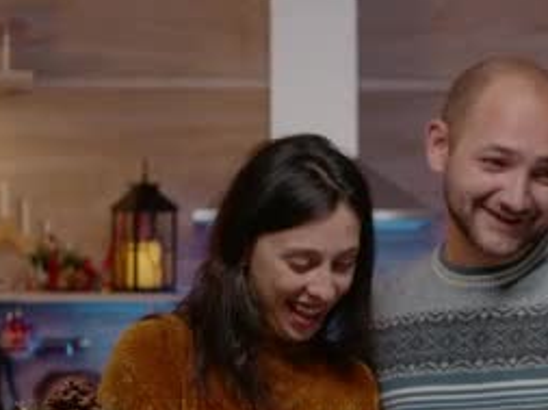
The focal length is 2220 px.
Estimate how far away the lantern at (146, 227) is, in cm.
628.5
